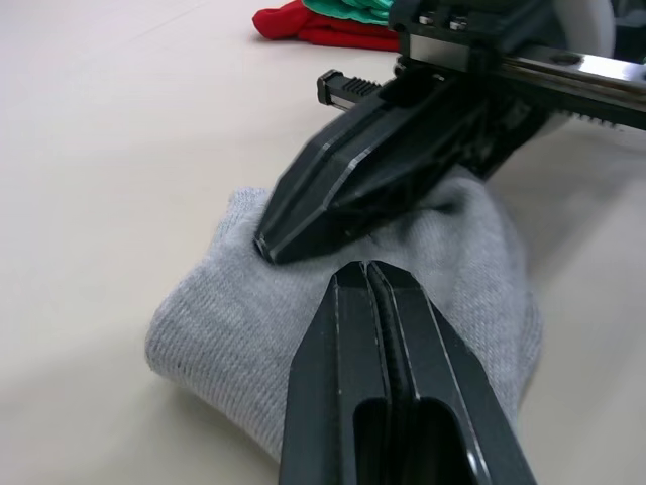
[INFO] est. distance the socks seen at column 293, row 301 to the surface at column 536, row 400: 61 mm
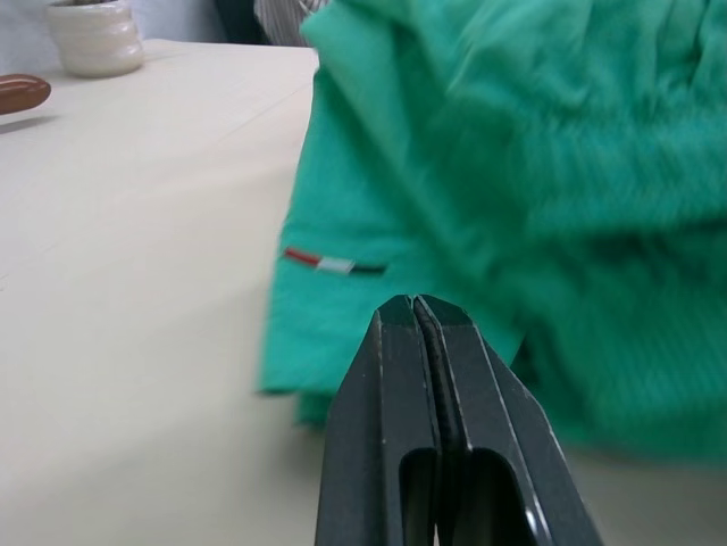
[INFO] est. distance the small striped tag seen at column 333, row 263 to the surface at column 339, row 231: 12 mm
